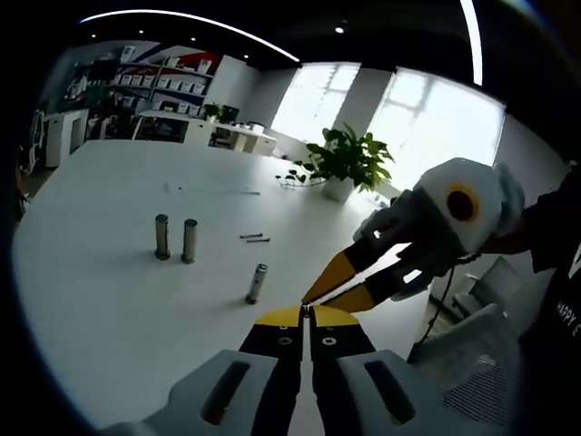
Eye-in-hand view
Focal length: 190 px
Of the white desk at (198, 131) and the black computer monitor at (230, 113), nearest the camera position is the white desk.
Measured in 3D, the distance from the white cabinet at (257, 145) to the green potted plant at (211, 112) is 1004 millimetres.
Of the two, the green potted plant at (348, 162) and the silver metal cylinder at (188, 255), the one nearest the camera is the silver metal cylinder.
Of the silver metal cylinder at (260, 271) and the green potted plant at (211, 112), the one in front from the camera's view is the silver metal cylinder.
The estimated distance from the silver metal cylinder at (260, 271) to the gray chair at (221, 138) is 4251 millimetres.
